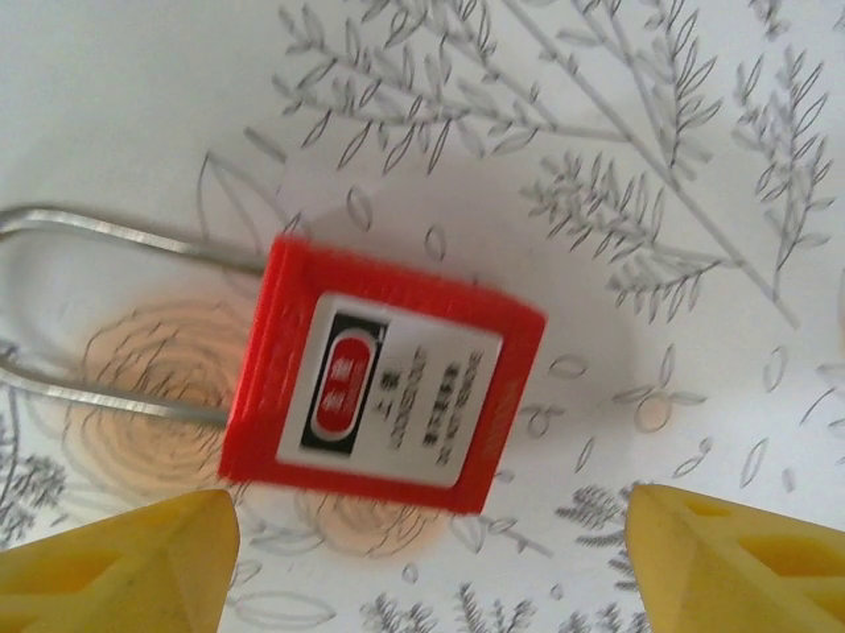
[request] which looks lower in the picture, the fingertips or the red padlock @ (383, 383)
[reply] the fingertips
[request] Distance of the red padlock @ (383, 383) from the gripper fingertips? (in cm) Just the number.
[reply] 2.9
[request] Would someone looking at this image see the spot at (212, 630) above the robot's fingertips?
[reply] no
